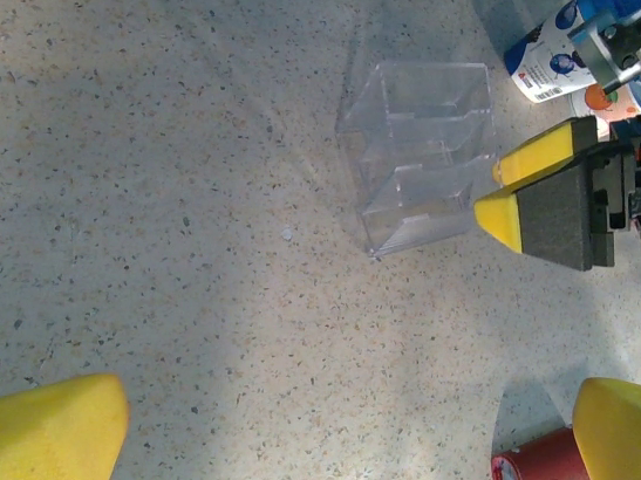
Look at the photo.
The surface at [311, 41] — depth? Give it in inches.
13.2

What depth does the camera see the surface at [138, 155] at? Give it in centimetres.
26.3

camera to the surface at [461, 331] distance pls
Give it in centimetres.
35.5

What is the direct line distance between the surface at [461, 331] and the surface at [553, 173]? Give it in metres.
0.168

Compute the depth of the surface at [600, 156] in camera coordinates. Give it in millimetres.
216

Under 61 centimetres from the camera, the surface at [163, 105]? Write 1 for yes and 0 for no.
1

